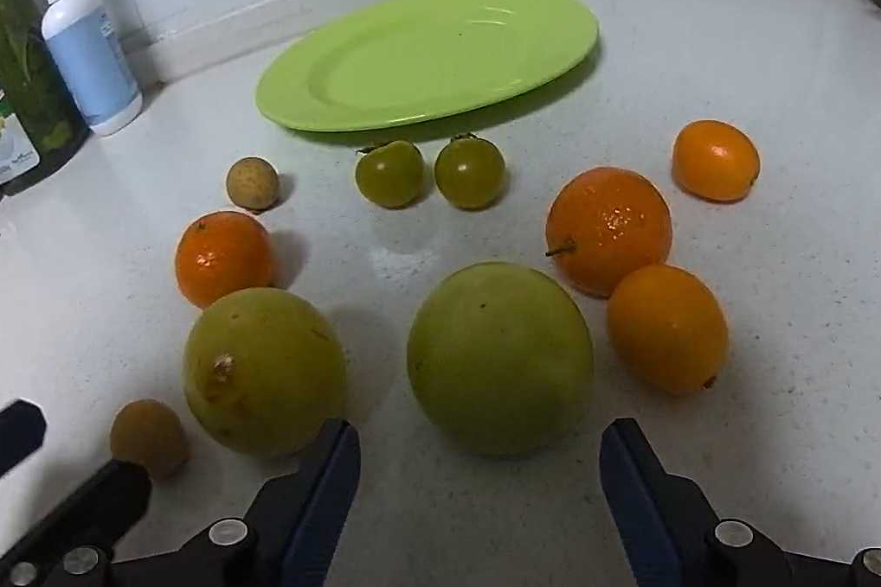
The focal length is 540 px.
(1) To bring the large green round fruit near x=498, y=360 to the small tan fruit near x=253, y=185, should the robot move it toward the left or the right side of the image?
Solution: left
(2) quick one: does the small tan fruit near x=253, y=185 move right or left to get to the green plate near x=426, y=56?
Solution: right
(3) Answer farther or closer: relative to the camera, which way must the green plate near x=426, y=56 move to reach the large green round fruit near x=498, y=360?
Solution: closer
